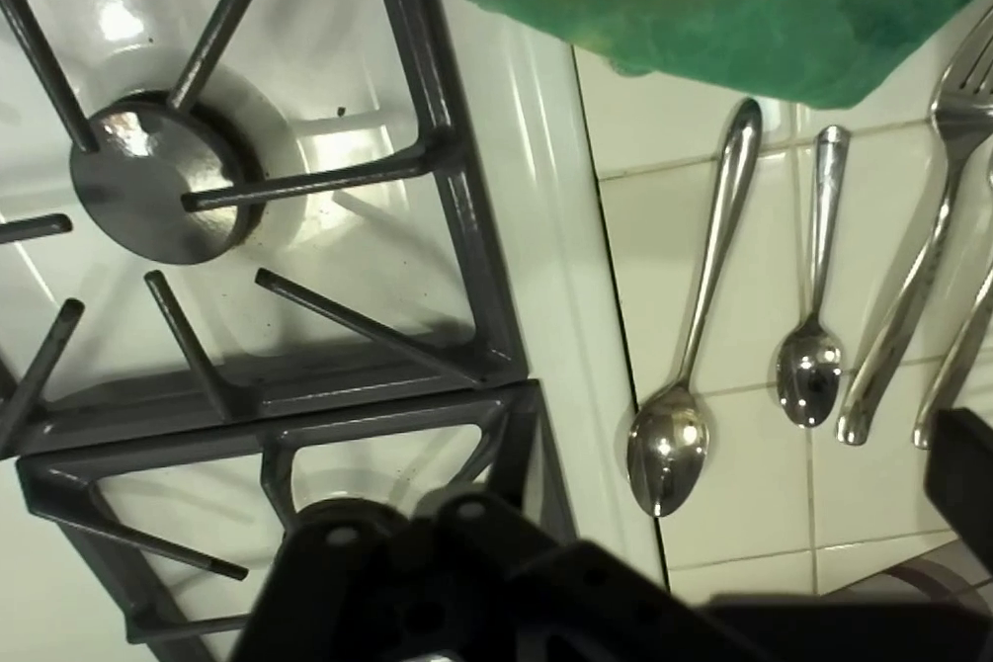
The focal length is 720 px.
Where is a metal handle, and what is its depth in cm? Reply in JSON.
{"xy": [881, 359], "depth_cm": 33.5}
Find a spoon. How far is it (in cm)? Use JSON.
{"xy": [807, 362], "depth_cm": 32.5}
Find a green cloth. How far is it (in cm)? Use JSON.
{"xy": [798, 42], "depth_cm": 23.7}
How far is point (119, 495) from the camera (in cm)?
40.9
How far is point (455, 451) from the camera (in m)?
0.400
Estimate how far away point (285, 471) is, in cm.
35.6
